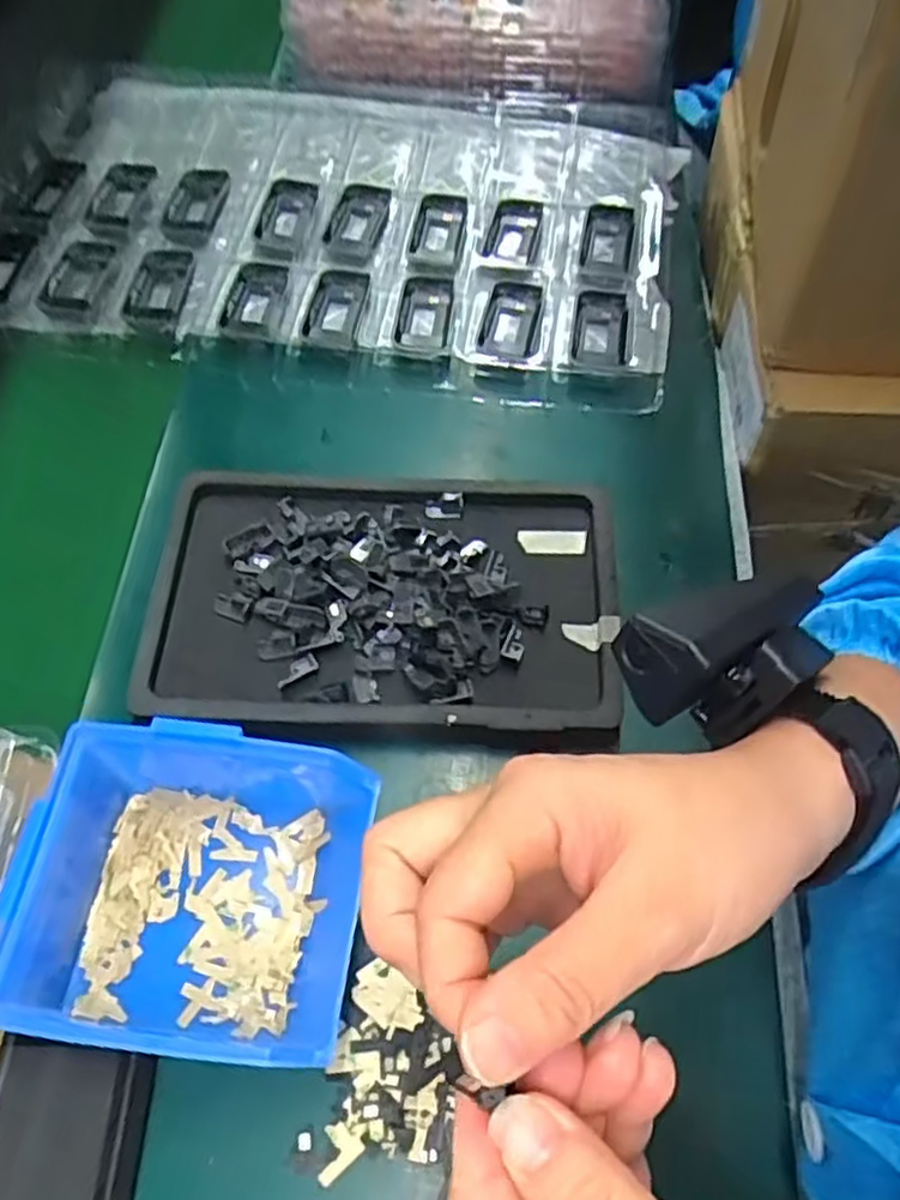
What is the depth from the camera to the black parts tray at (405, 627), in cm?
42.6
